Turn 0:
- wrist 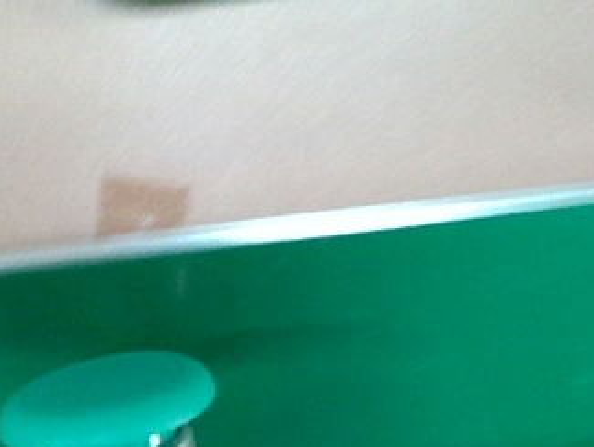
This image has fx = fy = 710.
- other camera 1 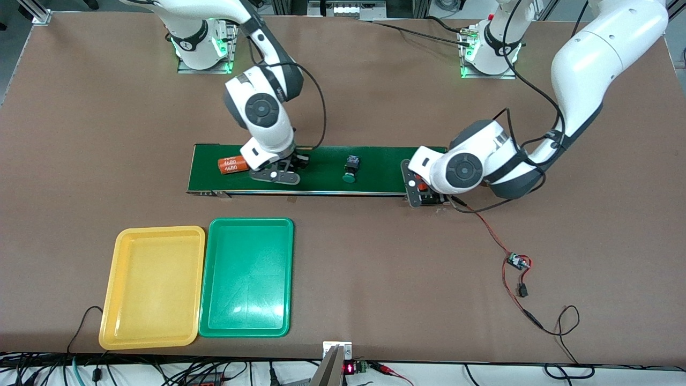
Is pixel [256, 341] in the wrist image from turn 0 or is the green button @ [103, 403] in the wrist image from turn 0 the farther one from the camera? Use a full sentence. Between pixel [256, 341] in the wrist image from turn 0 and the green button @ [103, 403] in the wrist image from turn 0, the object deeper in the scene is pixel [256, 341] in the wrist image from turn 0.
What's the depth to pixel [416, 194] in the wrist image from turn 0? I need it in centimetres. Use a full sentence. Pixel [416, 194] in the wrist image from turn 0 appears at a camera distance of 24.5 cm.
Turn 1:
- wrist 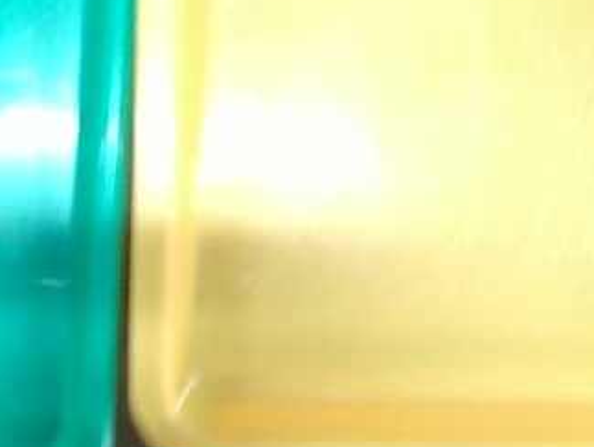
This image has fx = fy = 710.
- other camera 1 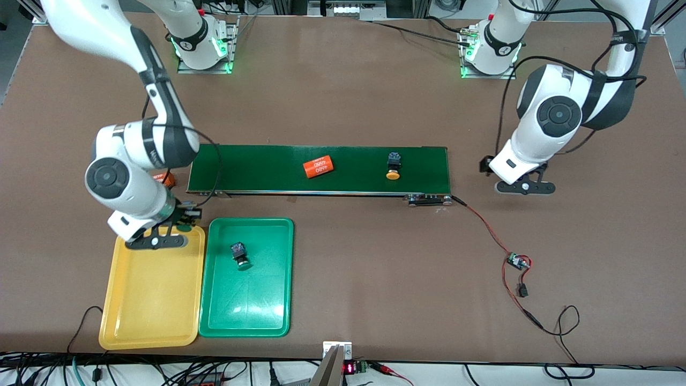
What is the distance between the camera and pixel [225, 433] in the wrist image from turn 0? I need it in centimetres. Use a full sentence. The estimated depth of pixel [225, 433] in the wrist image from turn 0 from the camera is 17.1 cm.
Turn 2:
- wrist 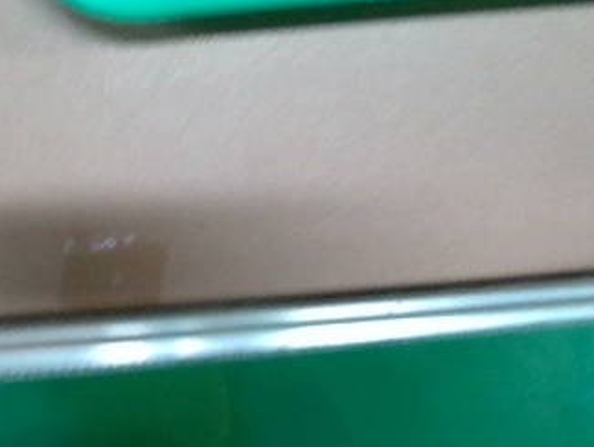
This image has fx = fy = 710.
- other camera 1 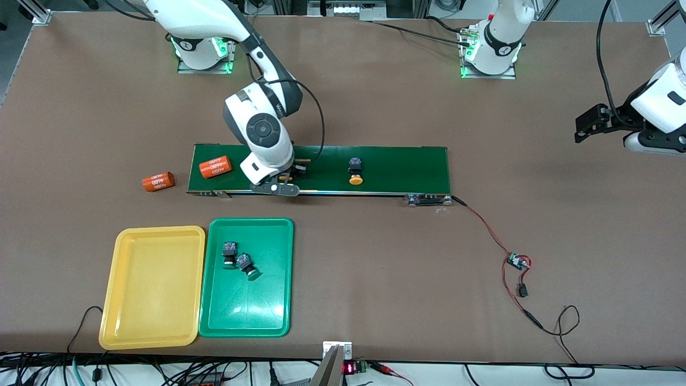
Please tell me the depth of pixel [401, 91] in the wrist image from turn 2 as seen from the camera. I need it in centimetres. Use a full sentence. In camera coordinates, pixel [401, 91] in the wrist image from turn 2 has a depth of 21.2 cm.
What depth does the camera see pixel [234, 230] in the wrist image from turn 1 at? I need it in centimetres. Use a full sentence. The camera is separated from pixel [234, 230] in the wrist image from turn 1 by 28.4 cm.
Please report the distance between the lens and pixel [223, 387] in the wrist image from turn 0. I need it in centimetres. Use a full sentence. In camera coordinates, pixel [223, 387] in the wrist image from turn 0 has a depth of 16.9 cm.
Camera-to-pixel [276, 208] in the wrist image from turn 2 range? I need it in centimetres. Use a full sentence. Seen from the camera, pixel [276, 208] in the wrist image from turn 2 lies at a depth of 21.0 cm.
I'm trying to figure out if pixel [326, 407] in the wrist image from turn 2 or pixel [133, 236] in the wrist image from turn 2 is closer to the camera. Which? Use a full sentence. Looking at pixel [326, 407] in the wrist image from turn 2 and pixel [133, 236] in the wrist image from turn 2, the camera sits closer to pixel [326, 407] in the wrist image from turn 2.
